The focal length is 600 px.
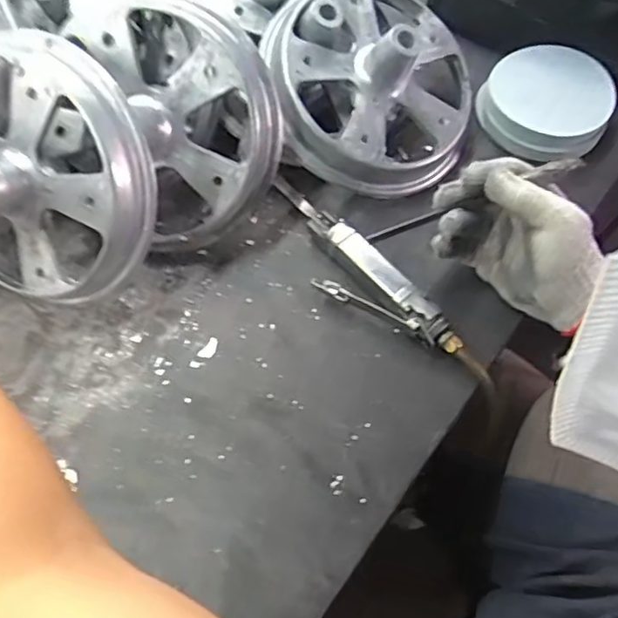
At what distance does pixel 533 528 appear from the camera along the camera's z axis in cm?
52.8

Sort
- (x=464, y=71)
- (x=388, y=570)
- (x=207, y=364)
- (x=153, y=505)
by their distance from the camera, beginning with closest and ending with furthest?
(x=153, y=505), (x=207, y=364), (x=464, y=71), (x=388, y=570)

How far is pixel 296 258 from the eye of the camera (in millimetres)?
543

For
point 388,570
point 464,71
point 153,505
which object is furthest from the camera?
point 388,570

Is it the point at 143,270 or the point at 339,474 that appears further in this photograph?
the point at 143,270

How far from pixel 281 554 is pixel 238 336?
179mm

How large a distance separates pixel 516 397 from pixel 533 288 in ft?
0.528

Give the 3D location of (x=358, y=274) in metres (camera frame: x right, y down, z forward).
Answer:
(0.043, -0.030, 0.520)

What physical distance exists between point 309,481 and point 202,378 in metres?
0.122

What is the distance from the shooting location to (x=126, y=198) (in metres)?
0.457

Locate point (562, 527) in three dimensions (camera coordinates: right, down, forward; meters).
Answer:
(0.221, 0.191, 0.521)

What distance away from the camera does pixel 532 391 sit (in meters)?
0.604

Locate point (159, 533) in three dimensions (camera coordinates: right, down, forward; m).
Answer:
(-0.110, 0.166, 0.443)

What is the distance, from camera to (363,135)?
0.525 meters

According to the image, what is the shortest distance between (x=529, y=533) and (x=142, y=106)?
49.1 cm

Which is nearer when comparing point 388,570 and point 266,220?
point 266,220

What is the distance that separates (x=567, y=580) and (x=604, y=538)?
48 mm

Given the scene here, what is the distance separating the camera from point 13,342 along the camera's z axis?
0.516 metres

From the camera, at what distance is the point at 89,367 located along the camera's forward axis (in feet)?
1.657

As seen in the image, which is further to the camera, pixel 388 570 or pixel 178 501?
pixel 388 570

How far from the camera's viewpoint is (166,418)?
48.4 centimetres

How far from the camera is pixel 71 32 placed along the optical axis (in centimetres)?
48.3

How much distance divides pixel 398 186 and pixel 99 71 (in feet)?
0.872
